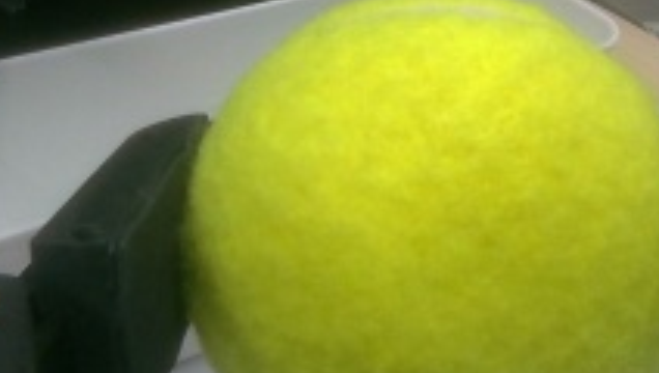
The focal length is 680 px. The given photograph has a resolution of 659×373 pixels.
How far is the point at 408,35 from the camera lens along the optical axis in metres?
0.064

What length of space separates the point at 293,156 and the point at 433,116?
0.013 meters

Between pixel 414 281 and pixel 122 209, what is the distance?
2.7 centimetres

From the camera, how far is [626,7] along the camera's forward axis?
189.6 centimetres

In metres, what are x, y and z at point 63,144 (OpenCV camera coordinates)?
(-0.107, -0.018, 0.280)

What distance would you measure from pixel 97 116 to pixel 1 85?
0.038 m

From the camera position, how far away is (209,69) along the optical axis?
29.2 cm

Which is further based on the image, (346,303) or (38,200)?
(38,200)

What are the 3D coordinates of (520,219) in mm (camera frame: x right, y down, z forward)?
(17, 3, 60)

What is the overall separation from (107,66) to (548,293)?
0.795 feet

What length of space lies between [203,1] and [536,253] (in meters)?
1.050

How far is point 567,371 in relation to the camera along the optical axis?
0.064 metres

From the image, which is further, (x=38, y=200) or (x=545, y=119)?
(x=38, y=200)

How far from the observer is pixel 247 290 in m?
0.065

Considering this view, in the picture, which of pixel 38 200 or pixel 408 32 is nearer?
pixel 408 32

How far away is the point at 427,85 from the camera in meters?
0.061

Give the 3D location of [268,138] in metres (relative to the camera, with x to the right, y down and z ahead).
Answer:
(-0.006, -0.005, 0.064)

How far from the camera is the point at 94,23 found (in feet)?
3.209

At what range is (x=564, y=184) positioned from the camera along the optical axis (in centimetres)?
6.1

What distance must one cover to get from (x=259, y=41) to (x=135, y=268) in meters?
0.246

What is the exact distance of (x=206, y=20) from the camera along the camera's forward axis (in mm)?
278
